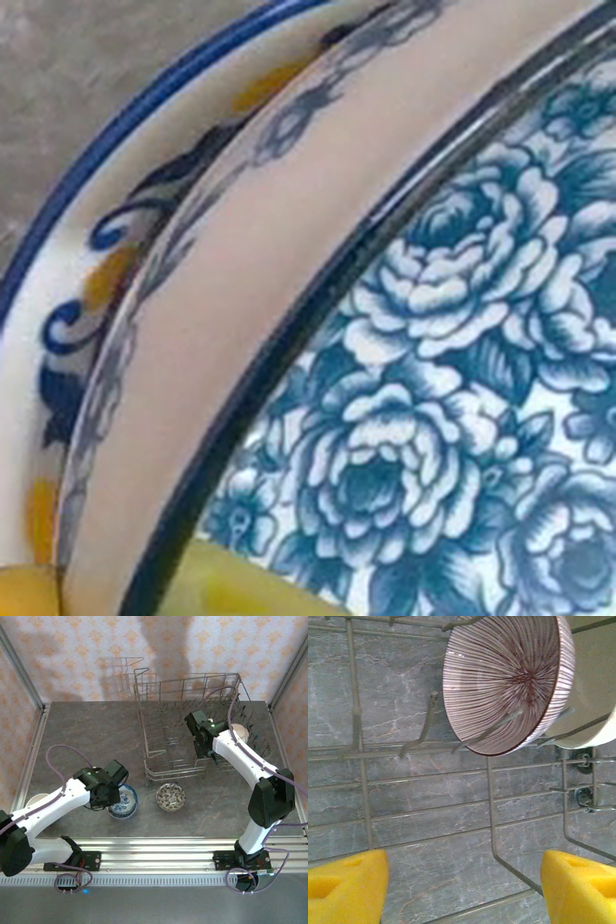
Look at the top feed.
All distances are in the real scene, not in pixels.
- dist the spot at (404, 388) to the spot at (224, 75): 38 mm
- the spot at (245, 518) depth: 129 mm
- the spot at (480, 509) range from camera: 140 mm
- distance from camera to the spot at (599, 518): 144 mm
- lens-to-spot at (224, 75) distance: 129 mm
- 3D distance between the spot at (370, 496) and the spot at (599, 518): 27 mm
- the spot at (431, 261) to the spot at (245, 518) dist: 32 mm
- lens-to-spot at (431, 261) distance: 127 mm
